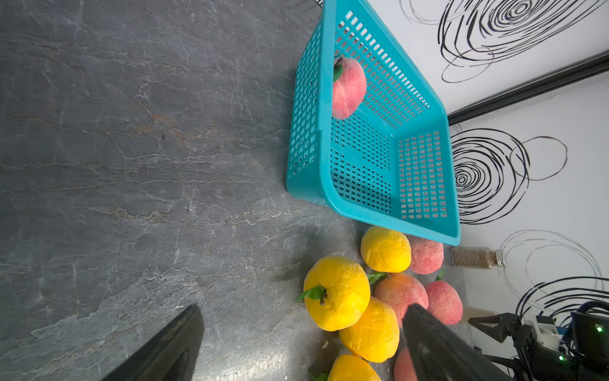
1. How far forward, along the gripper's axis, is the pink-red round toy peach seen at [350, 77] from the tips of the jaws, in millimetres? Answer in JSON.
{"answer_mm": 259}
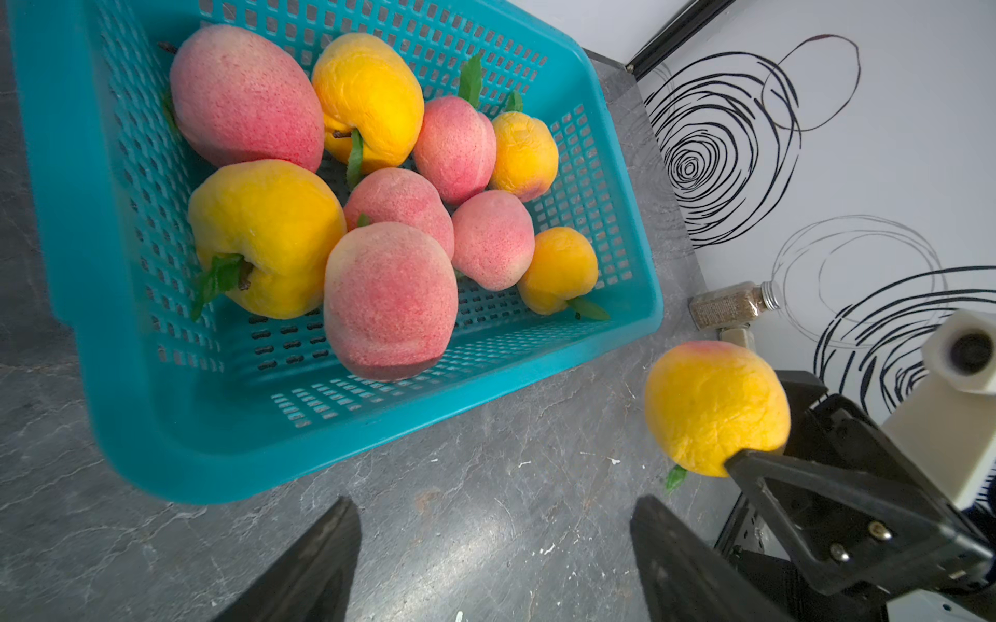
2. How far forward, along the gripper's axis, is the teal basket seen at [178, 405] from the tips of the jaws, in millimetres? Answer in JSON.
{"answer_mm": 33}
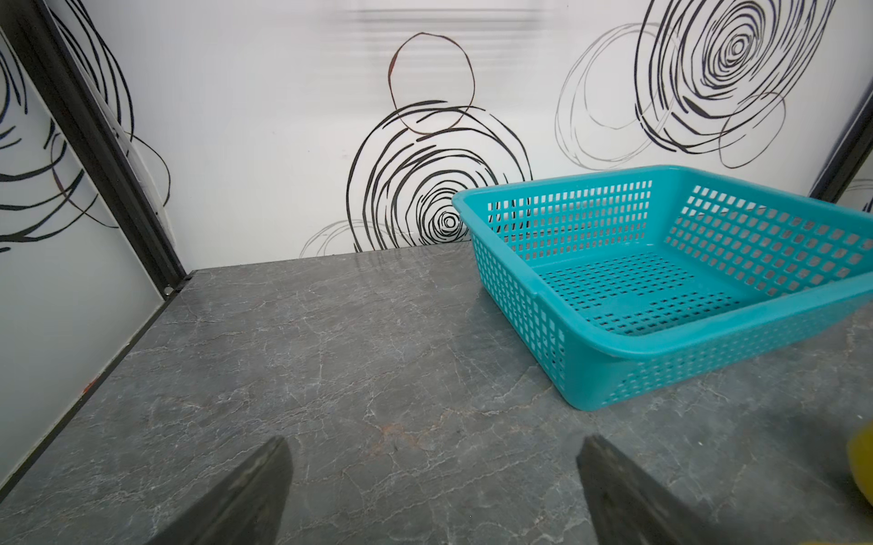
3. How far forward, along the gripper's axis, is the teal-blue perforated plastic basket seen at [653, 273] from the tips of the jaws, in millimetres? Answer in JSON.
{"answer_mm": 292}
